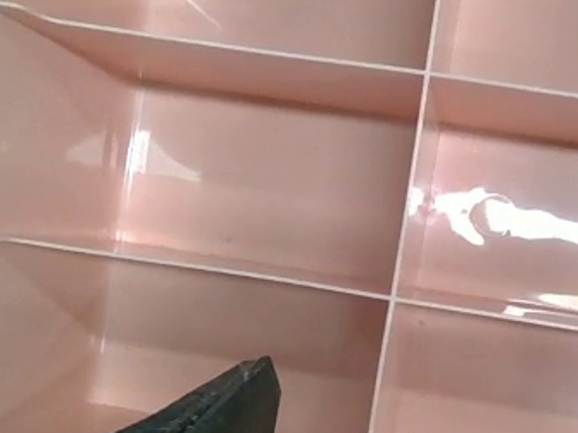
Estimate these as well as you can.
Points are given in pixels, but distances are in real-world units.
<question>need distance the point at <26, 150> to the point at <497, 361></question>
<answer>0.160 m</answer>
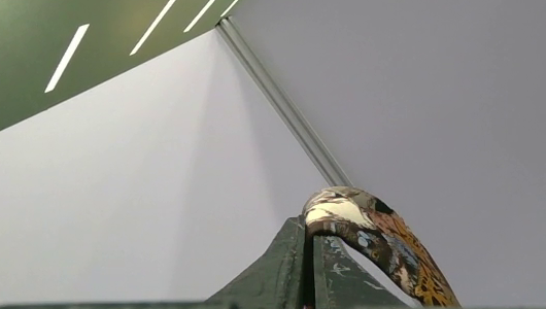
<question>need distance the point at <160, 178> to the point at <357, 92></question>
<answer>0.405 m</answer>
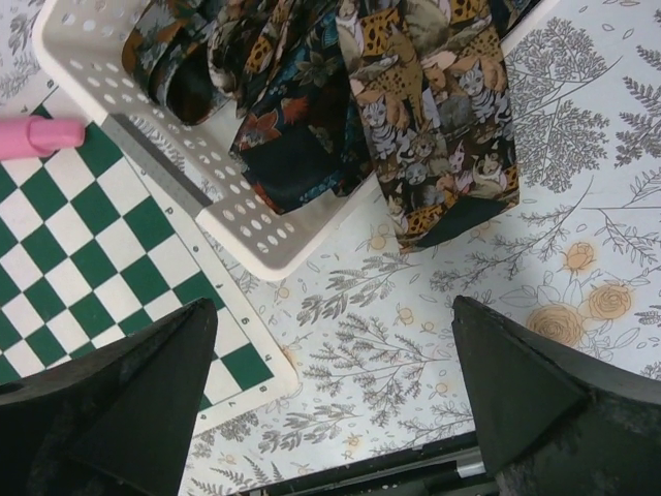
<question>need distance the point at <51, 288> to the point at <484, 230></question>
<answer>0.392 m</answer>
